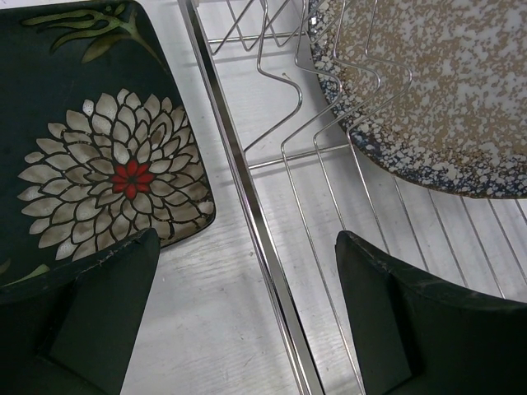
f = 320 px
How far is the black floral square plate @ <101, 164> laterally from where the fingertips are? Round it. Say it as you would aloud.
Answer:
Left eleven centimetres.
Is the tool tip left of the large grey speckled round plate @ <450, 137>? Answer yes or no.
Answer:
Yes.
